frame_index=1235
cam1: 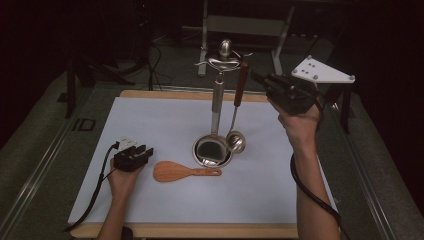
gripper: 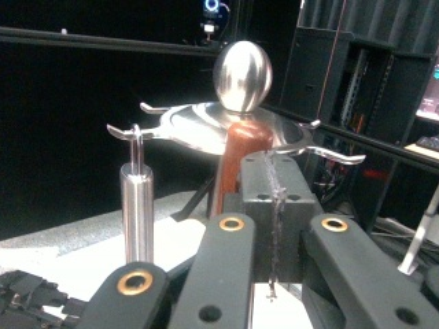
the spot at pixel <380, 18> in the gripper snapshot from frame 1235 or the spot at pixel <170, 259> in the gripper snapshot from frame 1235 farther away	The spot at pixel <380, 18> in the gripper snapshot from frame 1235.
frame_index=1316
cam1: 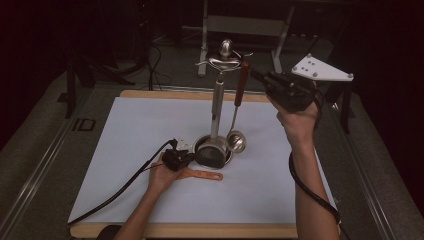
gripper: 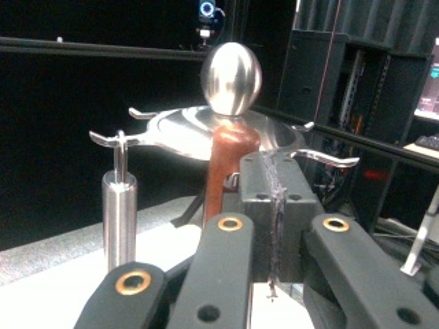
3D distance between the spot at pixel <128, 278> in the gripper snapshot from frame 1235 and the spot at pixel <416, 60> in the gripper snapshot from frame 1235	181 cm.
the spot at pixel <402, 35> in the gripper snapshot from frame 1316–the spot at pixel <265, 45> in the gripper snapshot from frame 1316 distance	98 cm.
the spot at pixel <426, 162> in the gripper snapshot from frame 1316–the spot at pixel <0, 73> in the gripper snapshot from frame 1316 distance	147 cm.
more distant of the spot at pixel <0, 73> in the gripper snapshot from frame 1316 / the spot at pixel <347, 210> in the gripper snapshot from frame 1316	The spot at pixel <347, 210> in the gripper snapshot from frame 1316.
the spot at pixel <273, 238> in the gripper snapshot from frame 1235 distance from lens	8 cm.
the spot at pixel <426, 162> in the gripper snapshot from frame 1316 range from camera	93 cm.
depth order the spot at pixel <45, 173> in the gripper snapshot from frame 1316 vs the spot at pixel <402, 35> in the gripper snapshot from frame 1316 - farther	The spot at pixel <402, 35> in the gripper snapshot from frame 1316.
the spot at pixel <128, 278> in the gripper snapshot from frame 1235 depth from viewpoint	6 cm.
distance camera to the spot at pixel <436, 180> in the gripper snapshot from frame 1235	181 cm.
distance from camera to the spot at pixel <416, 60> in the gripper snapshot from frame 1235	145 cm.
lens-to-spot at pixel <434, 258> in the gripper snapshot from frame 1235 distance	169 cm.
